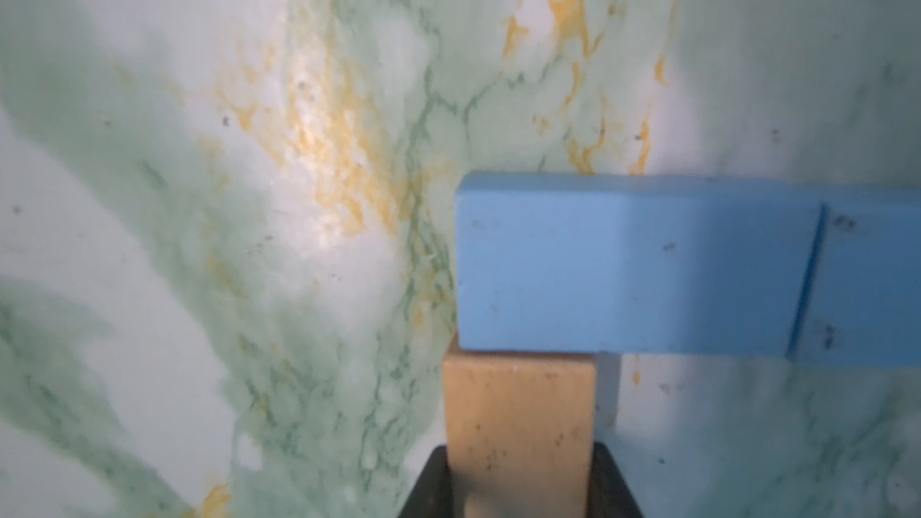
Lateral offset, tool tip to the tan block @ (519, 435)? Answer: Right by 0.003 m.
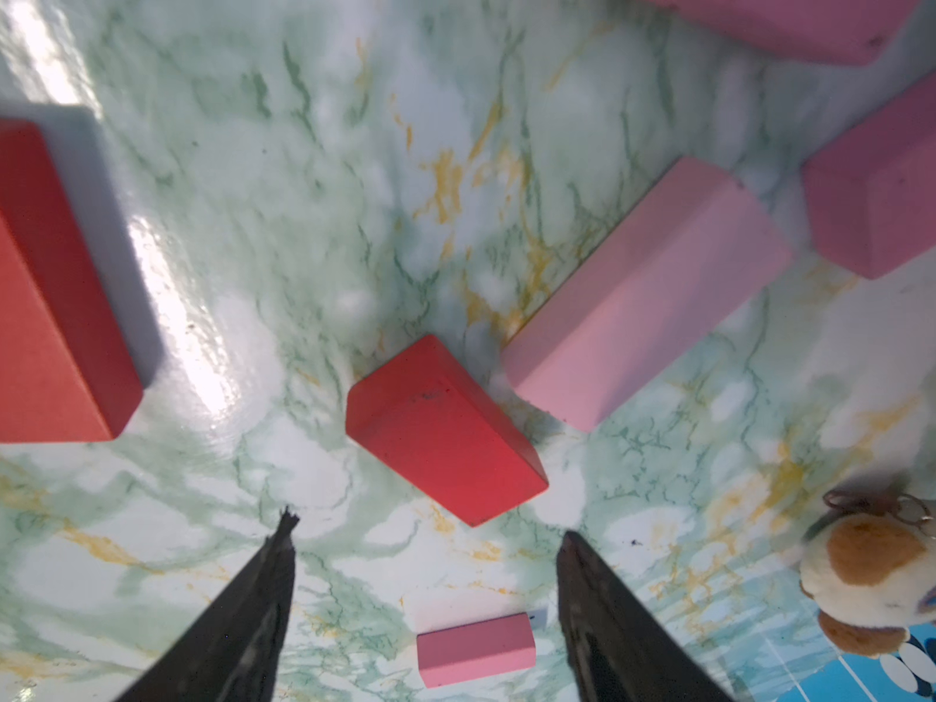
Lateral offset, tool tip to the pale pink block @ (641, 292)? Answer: Right by 0.047 m.
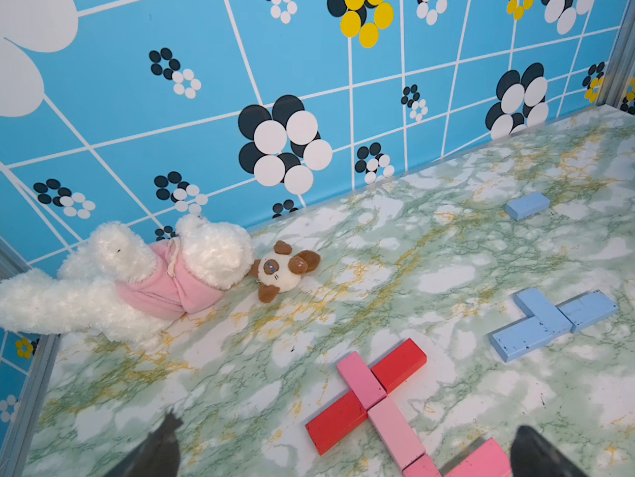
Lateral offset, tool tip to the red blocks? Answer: Right by 0.072 m.
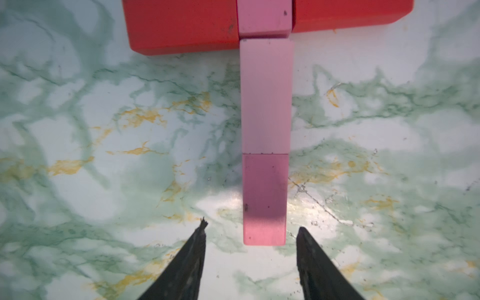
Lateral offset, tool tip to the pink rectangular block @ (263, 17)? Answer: Right by 0.008 m.
